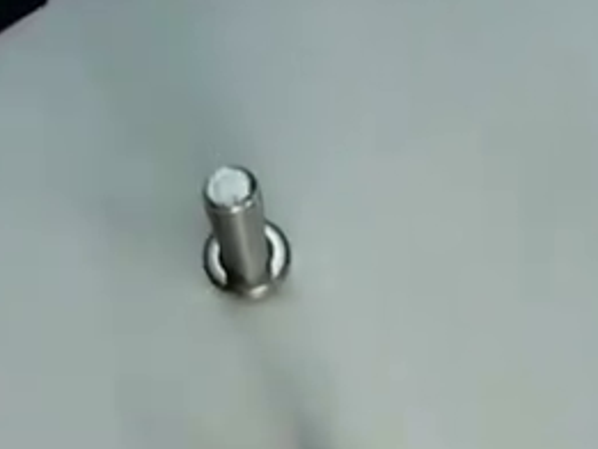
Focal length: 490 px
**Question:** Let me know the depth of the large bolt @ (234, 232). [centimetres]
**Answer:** About 16 centimetres

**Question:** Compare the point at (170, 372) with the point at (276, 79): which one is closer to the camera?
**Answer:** The point at (170, 372)

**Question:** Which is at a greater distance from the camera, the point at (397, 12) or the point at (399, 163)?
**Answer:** The point at (397, 12)

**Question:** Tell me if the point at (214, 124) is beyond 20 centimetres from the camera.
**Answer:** Yes

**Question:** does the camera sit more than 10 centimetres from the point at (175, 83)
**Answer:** Yes

